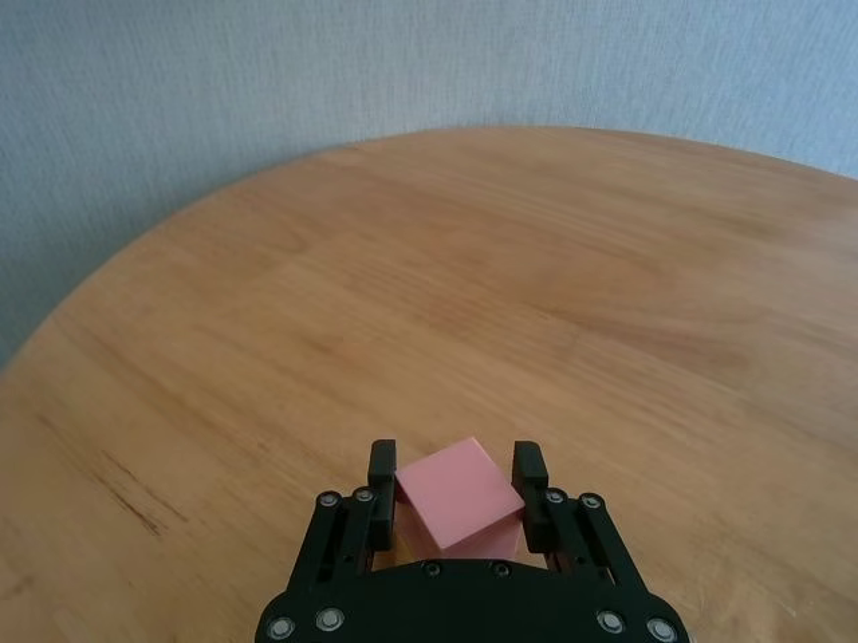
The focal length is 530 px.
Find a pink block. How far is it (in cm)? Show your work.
Position in the image: (460, 509)
Endpoints: (401, 497), (520, 499)
Apparent size = sqrt((520 - 401)^2 + (499 - 497)^2) = 119 px
True size: about 3.6 cm
Distance from the camera = focal length * true size / apparent size = 530 * 3.6 / 119 = 16.0 cm
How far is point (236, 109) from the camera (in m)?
0.40
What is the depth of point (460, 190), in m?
0.39
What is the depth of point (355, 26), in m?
0.40
